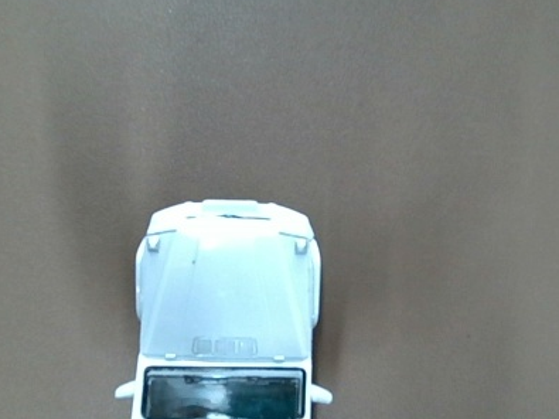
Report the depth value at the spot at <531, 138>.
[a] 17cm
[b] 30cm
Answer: [a] 17cm
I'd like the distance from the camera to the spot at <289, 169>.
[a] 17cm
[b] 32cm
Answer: [a] 17cm
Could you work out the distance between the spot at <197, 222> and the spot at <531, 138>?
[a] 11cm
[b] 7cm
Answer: [a] 11cm
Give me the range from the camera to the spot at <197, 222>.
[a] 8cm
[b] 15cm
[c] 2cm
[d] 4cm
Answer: [b] 15cm
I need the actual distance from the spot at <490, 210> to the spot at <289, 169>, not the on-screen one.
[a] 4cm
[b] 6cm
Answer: [b] 6cm
